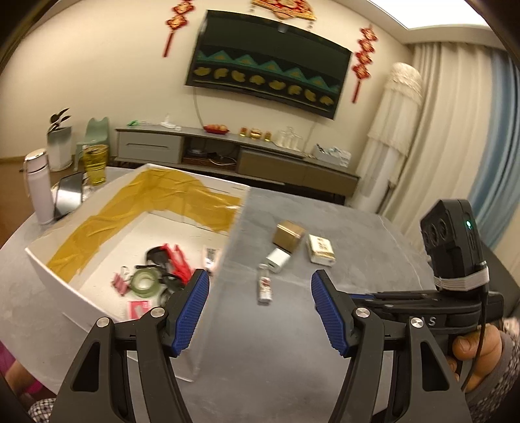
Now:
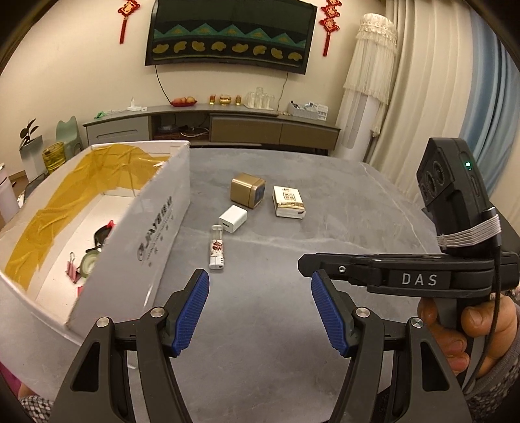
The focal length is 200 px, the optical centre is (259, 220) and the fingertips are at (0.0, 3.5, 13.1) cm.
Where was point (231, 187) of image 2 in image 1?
[276, 231]
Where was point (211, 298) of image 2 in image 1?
[260, 326]
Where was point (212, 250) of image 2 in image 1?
[262, 286]
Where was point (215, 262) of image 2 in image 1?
[265, 296]
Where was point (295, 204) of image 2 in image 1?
[328, 253]
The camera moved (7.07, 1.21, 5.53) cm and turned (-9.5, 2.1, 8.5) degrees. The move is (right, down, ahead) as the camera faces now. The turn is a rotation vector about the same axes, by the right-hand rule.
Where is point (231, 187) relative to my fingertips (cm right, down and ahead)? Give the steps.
Same point in image 1: (276, 231)
Lens distortion: small
Without the rotation = (276, 231) rotated by (9.5, -2.1, -8.5) degrees = (268, 196)
Parallax in x = 268 - 231 = 37 px
Pixels from centre = 268 - 259 = 9 px
Depth = (focal length × move right - pixels from centre × move ahead) / parallax = (200 × 7.07 - 9 × 5.53) / 37 = (1414 - 49.77) / 37 = 1364.23 / 37 = 36.9 cm
Right of the camera = (x - centre x) × depth / focal length = (231 - 259) × 36.9 / 200 = -5.2 cm
Down from the camera = (y - centre y) × depth / focal length = (187 - 220) × 36.9 / 200 = -6.1 cm
Offset = (right, down, depth) - fingertips = (-5.2, -6.1, 36.9) - (0.0, 3.5, 13.1) = (-5.2, -9.6, 23.8) cm
Would the fingertips close on that exact spot? no
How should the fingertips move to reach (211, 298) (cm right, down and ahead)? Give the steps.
Same point in image 1: (260, 326)
Lens distortion: too large to triangulate
Depth by eye ≈ 22.8 cm
Right of the camera ≈ -6.0 cm
Down from the camera ≈ 9.6 cm
Offset = (right, down, depth) - fingertips = (-6.0, 9.6, 22.8) - (0.0, 3.5, 13.1) = (-6.0, 6.1, 9.7) cm
Would the fingertips close on that exact spot? no
